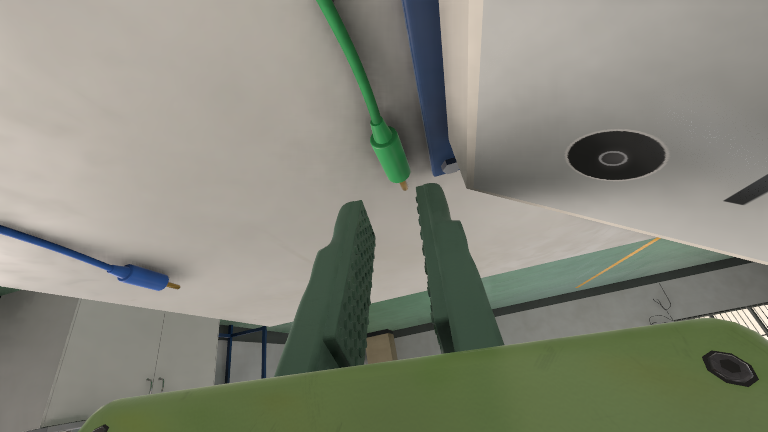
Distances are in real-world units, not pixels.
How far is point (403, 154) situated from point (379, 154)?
13mm

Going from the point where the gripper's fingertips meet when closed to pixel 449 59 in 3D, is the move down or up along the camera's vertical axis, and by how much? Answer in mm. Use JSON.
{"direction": "up", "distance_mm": 40}

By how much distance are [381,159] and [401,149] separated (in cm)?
1.0

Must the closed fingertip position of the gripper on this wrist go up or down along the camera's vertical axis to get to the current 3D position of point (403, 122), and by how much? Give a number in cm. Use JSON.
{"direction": "up", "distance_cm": 3.4}

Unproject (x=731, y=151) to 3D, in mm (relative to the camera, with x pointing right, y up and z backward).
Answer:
(76, 14, -65)

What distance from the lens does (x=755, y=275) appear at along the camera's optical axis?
641.2cm

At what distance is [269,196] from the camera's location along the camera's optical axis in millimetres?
167

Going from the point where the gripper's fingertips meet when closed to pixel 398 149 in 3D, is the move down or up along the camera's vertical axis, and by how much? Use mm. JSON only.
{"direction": "up", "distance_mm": 21}

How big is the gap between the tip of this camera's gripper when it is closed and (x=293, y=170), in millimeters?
54

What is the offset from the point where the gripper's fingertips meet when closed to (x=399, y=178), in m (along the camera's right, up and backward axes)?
(0.003, 0.010, -0.005)

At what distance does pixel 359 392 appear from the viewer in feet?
0.146

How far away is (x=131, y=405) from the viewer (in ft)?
0.179

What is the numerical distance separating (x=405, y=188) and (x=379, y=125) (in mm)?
54

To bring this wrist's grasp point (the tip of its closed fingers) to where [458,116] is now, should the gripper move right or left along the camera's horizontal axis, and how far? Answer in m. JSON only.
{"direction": "right", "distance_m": 0.021}

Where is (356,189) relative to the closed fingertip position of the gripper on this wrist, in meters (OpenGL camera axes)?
(-0.022, 0.007, -0.030)

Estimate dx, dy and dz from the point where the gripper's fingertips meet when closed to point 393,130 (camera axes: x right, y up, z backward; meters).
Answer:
(-0.001, 0.029, 0.015)

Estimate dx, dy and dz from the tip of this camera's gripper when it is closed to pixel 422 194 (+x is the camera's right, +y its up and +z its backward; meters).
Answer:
(0.010, 0.000, 0.028)

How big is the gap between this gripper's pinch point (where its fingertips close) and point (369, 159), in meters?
0.026

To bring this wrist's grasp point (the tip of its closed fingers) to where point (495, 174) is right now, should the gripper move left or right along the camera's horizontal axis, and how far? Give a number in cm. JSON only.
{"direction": "right", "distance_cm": 3.6}

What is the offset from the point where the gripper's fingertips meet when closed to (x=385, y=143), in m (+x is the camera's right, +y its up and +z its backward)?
(-0.005, 0.023, 0.017)
